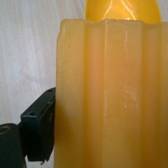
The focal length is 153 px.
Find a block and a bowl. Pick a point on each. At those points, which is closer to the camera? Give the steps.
Block: pixel (121, 87), depth ≈ 7.4 cm
Bowl: pixel (122, 10), depth ≈ 20.8 cm
Compare the depths: 7.4 < 20.8
Closer to the camera: block
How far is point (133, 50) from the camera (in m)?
0.07
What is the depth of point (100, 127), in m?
0.07
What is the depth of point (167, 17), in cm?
21.7
